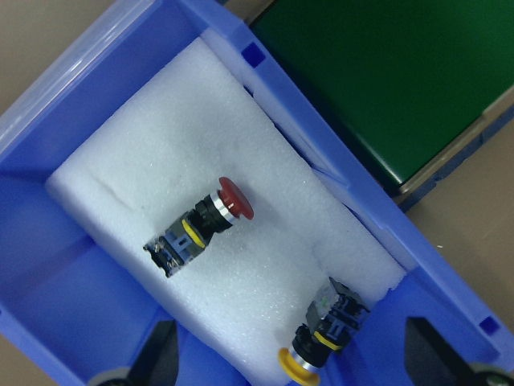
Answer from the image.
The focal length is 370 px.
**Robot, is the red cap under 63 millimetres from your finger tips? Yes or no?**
No.

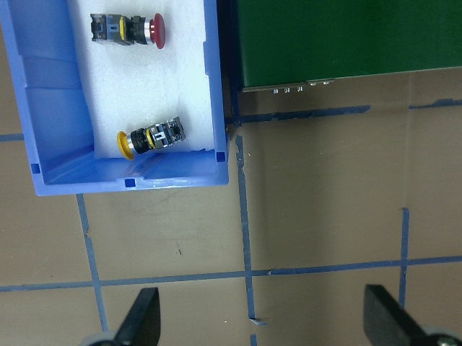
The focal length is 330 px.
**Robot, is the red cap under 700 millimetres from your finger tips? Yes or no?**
Yes.

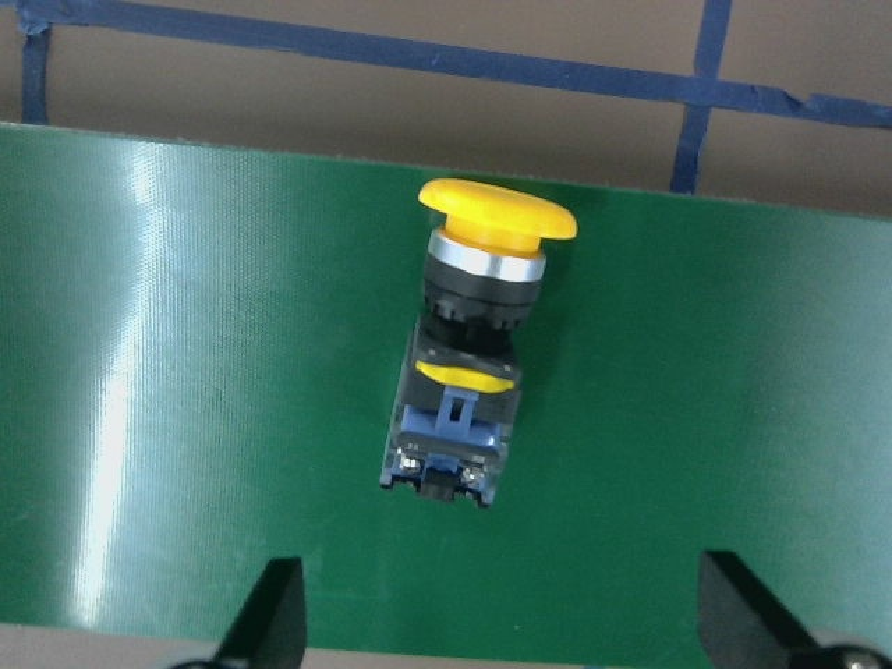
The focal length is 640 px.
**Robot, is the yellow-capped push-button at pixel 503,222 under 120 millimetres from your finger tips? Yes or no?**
Yes.

